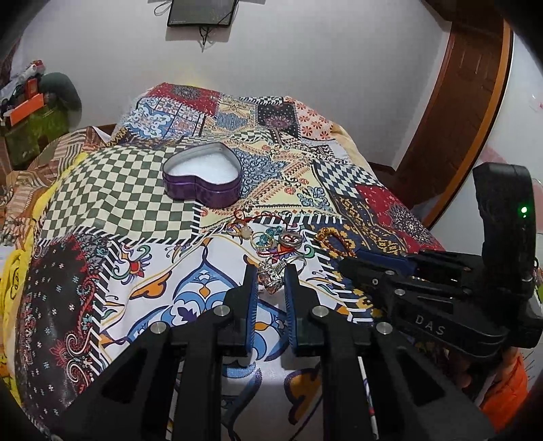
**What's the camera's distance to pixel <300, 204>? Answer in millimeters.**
~231 millimeters.

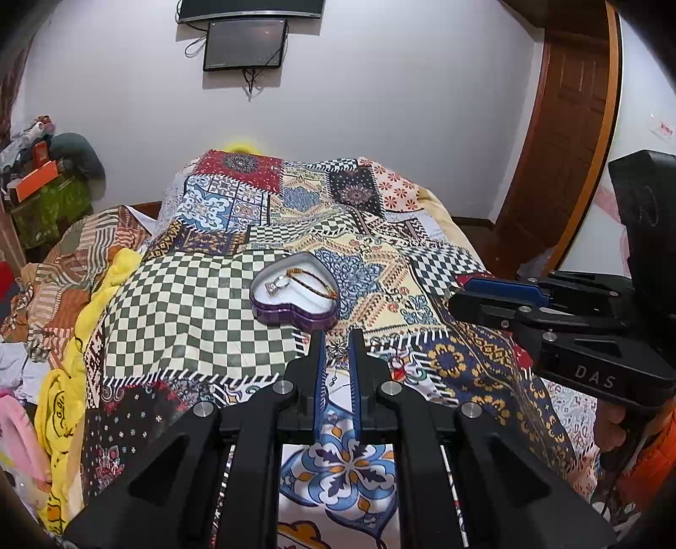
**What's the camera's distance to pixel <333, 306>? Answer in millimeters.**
~272 millimeters.

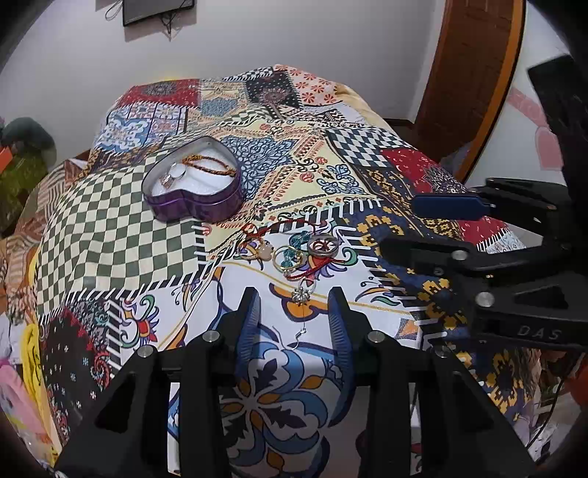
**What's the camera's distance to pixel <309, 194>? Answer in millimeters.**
~186 millimeters.

